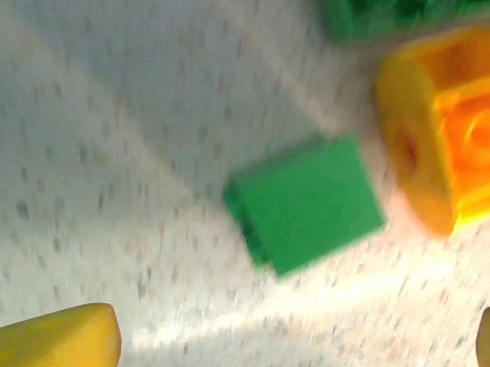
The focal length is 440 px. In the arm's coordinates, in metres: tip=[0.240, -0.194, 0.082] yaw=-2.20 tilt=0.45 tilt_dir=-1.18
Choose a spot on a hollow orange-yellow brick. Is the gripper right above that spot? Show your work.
Hollow orange-yellow brick: pixel (453, 94)
Where the gripper would land: (266, 273)
Error right in the picture ≈ 0.053 m
Error up in the picture ≈ 0.052 m
Picture right, in the arm's axes = (cos(yaw), sin(yaw)) = (cos(-2.20), sin(-2.20)) = (-0.589, -0.808)
Picture up, in the arm's axes = (-sin(yaw), cos(yaw)) = (0.808, -0.589)
Move = error right × picture right + error up × picture up = 0.053 × (-0.589, -0.808) + 0.052 × (0.808, -0.589) = (0.011, -0.073) m
Goal = tip + move = (0.240, -0.194) + (0.011, -0.073) = (0.251, -0.267) m
Length of the move = √(0.011² + (-0.073)²) = 0.074 m
Lined up (within 0.02 m)? 0.074 ≥ 0.02, so no
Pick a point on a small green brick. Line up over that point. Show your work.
Small green brick: pixel (304, 204)
Where the gripper would land: (266, 273)
Error right in the picture ≈ 0.011 m
Error up in the picture ≈ 0.020 m
Picture right, in the arm's axes = (cos(yaw), sin(yaw)) = (cos(-2.20), sin(-2.20)) = (-0.589, -0.808)
Picture up, in the arm's axes = (-sin(yaw), cos(yaw)) = (0.808, -0.589)
Move = error right × picture right + error up × picture up = 0.011 × (-0.589, -0.808) + 0.020 × (0.808, -0.589) = (0.010, -0.021) m
Goal = tip + move = (0.240, -0.194) + (0.010, -0.021) = (0.250, -0.215) m
Length of the move = √(0.010² + (-0.021)²) = 0.023 m
Lined up already (within 0.02 m)? 0.023 ≥ 0.02, so no
